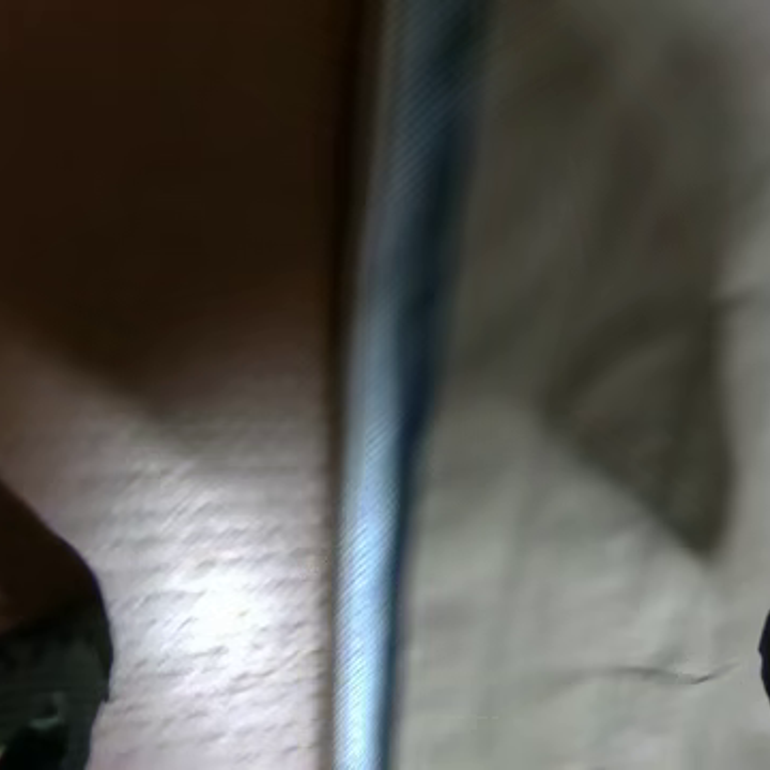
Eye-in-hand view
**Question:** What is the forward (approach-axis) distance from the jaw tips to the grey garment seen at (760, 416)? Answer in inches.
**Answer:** 2.0

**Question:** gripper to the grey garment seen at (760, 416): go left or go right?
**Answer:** right

